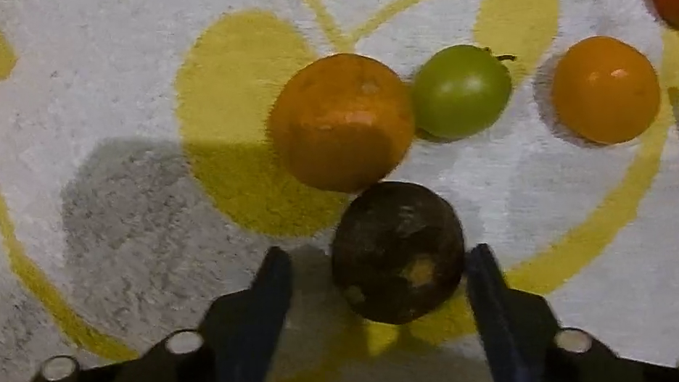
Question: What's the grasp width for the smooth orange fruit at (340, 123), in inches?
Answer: About 1.5 inches

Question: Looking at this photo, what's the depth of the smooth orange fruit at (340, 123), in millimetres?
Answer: About 109 millimetres

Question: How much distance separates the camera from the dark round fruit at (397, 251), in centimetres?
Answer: About 11.0 centimetres

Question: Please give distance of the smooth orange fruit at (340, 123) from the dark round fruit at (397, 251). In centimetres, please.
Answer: About 3.5 centimetres

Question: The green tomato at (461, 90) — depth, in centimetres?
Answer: About 12.8 centimetres

